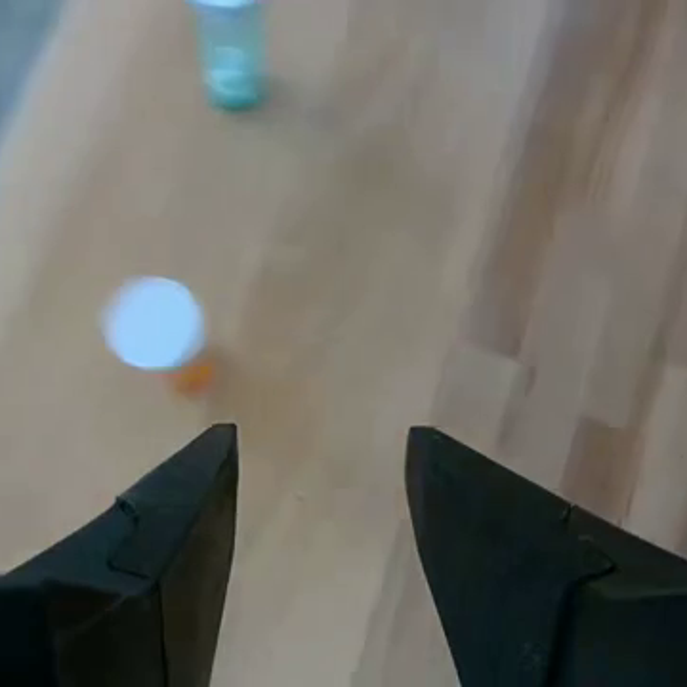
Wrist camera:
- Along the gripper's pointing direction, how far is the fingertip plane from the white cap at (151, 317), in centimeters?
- 6.8 cm
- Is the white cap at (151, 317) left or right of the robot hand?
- Left
